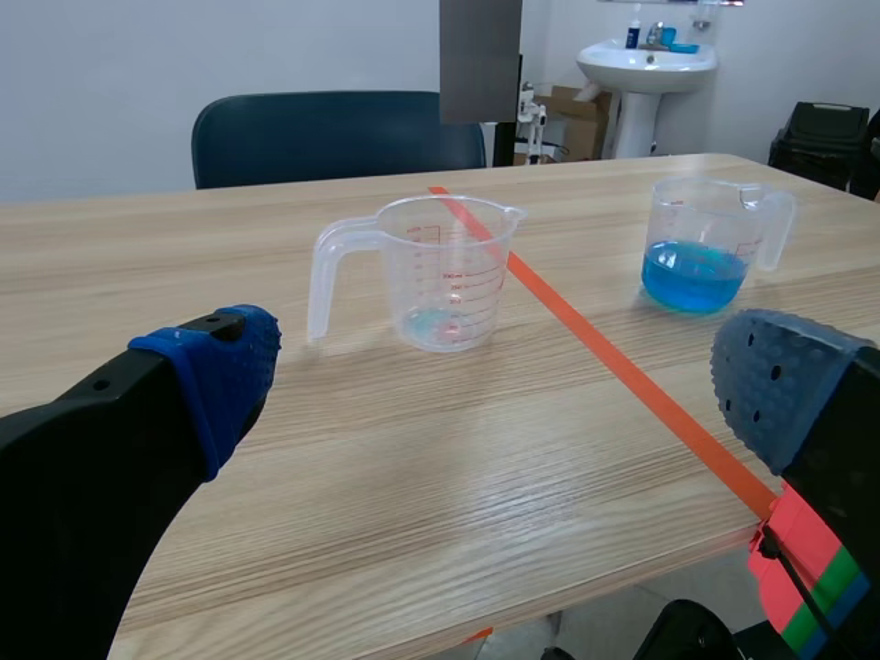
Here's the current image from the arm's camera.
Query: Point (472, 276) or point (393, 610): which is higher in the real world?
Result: point (472, 276)
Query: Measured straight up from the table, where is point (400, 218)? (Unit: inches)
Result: 3.1 in
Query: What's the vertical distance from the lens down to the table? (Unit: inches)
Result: 8.4 in
